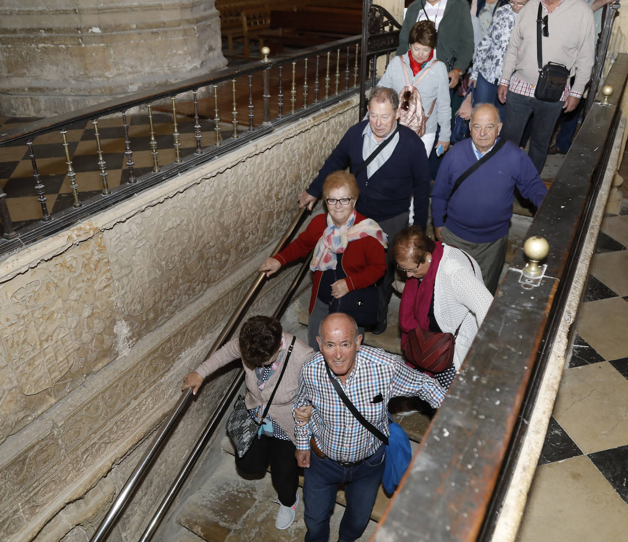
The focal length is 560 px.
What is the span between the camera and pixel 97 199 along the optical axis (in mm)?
2867

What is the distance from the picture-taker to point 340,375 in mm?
2393

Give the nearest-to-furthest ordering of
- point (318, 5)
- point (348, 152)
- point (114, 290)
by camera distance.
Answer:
point (114, 290) < point (348, 152) < point (318, 5)

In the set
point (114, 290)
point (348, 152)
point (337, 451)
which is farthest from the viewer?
point (348, 152)

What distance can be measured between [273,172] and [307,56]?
0.88 m

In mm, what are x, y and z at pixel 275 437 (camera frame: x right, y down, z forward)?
(-214, 925, 3119)

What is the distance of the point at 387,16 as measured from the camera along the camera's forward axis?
495 centimetres

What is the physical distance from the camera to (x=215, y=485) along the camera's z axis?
13.8ft

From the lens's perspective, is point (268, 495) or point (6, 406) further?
point (268, 495)

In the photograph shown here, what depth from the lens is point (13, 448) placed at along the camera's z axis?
2.71 metres

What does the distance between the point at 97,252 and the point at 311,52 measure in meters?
2.26

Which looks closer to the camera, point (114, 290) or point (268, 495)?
point (114, 290)

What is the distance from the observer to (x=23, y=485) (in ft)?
9.25

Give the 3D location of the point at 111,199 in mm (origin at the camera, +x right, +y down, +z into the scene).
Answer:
(-1042, -370, 2898)

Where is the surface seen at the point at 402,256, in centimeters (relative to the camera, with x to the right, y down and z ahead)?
(40, -6, 255)

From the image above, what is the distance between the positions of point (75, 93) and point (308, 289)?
2766 millimetres

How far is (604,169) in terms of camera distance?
346 cm

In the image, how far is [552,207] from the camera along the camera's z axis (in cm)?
196

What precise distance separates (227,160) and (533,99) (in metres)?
2.16

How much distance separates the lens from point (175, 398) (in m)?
3.78

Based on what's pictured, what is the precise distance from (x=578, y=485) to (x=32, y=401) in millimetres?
2579

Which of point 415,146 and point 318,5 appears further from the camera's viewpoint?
point 318,5

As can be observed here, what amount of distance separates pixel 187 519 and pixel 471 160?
10.2 ft
